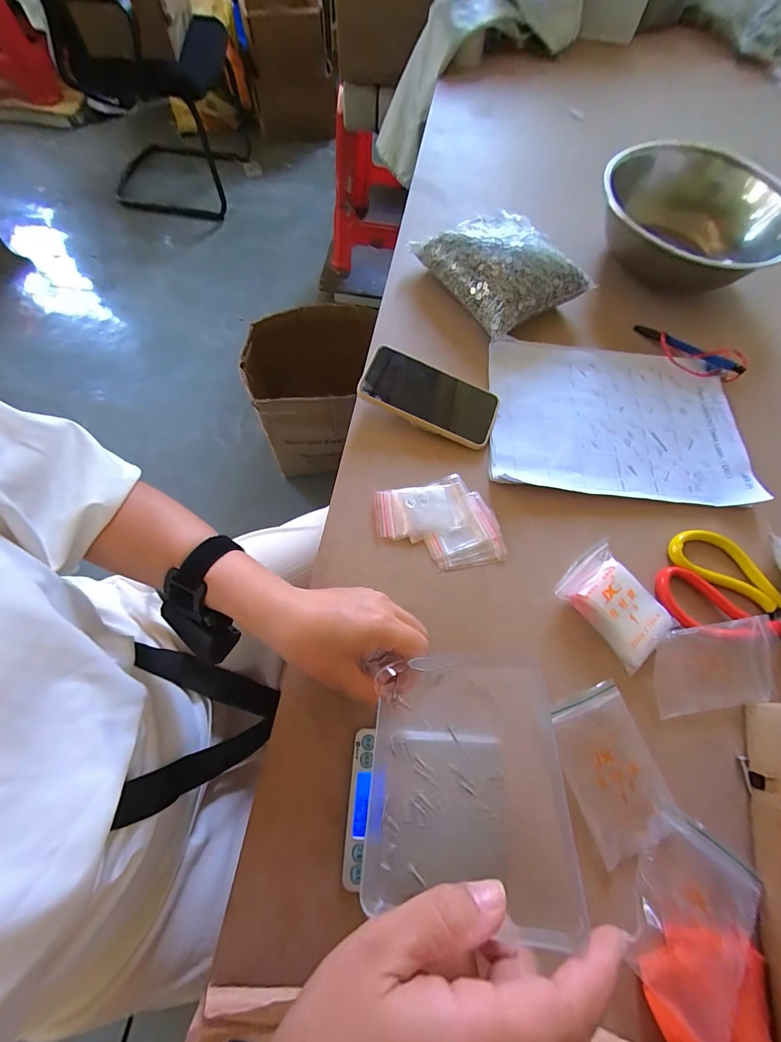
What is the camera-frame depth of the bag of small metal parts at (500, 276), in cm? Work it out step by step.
Edge pixels: (411, 245), (590, 284)
True span across the view ≈ 24.5 cm
Apparent span = √((590 - 411)² + (284 - 245)²) = 183 px
Focal length ≈ 370 px
Depth = focal length · true span / apparent span = 370 · 24.5 / 183 = 49.5 cm
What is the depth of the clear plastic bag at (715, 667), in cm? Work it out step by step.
Edge pixels: (653, 678), (776, 656)
True span across the view ≈ 11.7 cm
Apparent span = √((776 - 653)² + (678 - 656)²) = 125 px
Depth = focal length · true span / apparent span = 370 · 11.7 / 125 = 34.6 cm
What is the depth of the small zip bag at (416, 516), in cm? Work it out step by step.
Edge pixels: (375, 522), (459, 510)
True span across the view ≈ 9.0 cm
Apparent span = √((459 - 375)² + (522 - 510)²) = 85 px
Depth = focal length · true span / apparent span = 370 · 9.0 / 85 = 39.2 cm
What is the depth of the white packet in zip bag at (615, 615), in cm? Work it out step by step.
Edge pixels: (575, 562), (656, 648)
True span across the view ≈ 11.4 cm
Apparent span = √((656 - 575)² + (648 - 562)²) = 118 px
Depth = focal length · true span / apparent span = 370 · 11.4 / 118 = 35.7 cm
